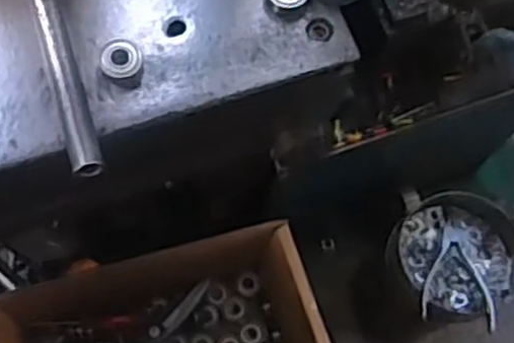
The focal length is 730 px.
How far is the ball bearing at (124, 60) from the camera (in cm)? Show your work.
Edges: (121, 39), (121, 87)
Physical size ≈ 3.3 cm
Size in pixels = 87 − 39 = 48 px
Depth = focal length × physical size ÷ size in pixels = 730 × 3.3 ÷ 48 = 50.2 cm
